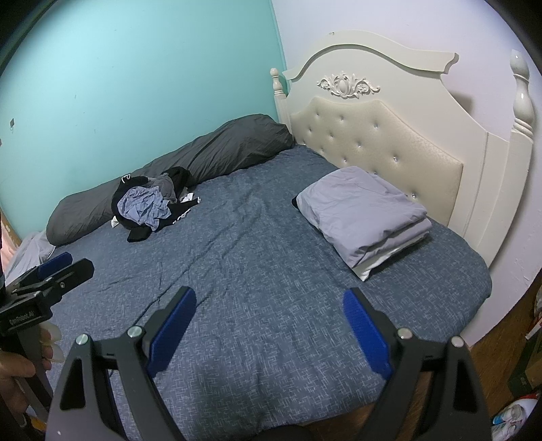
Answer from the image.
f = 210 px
In this picture, how far from the camera is pixel x=227, y=406? Round it.
0.27 m

What's the distance from my viewpoint to pixel x=226, y=76? Round it.
1.02 m

So is pixel x=216, y=132 further from the camera than 2.7 m, would you say?
No

How far would I have to move to get from pixel x=220, y=403 to pixel x=226, y=76 in a straight line? Round it.
1.49 m

